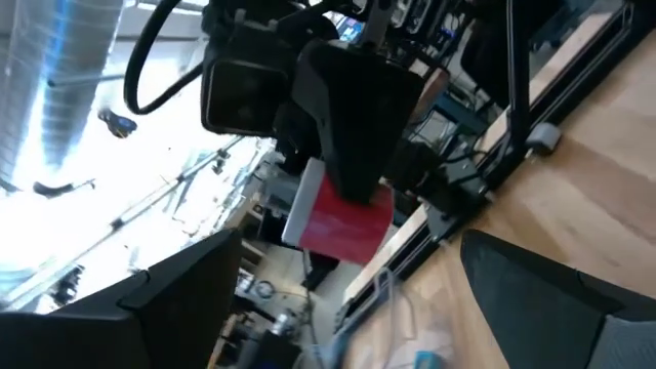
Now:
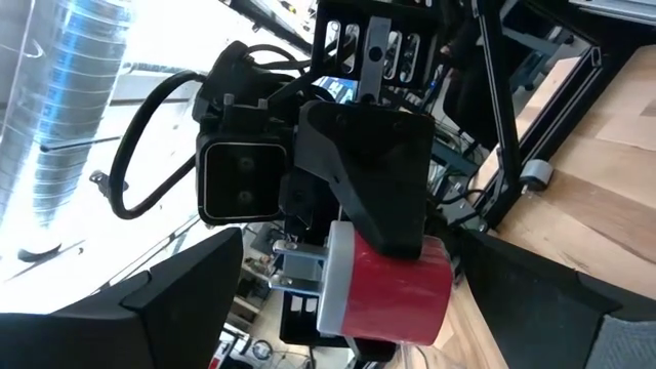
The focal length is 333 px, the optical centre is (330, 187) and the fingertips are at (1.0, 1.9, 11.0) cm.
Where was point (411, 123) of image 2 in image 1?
[400, 78]
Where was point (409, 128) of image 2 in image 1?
[397, 83]
